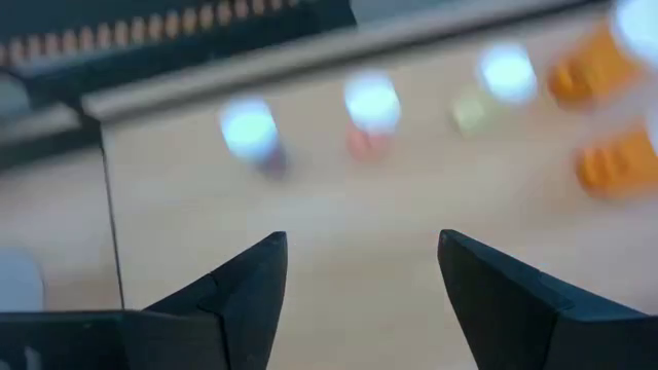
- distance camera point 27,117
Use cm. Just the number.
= 26.9
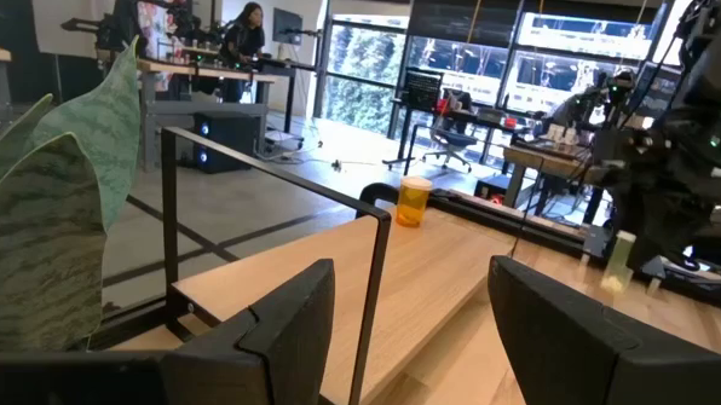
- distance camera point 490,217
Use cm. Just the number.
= 77.3
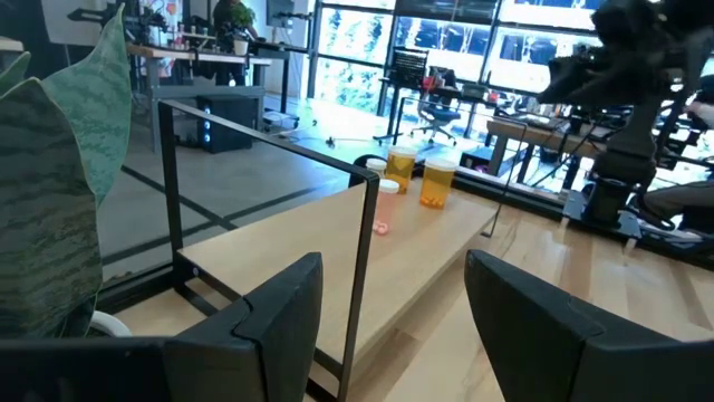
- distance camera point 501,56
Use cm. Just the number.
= 359.9
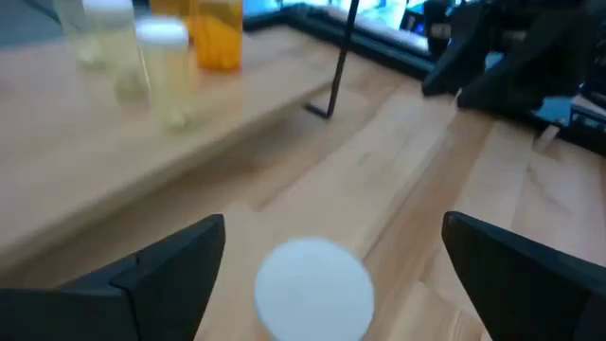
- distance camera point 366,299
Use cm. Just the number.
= 11.0
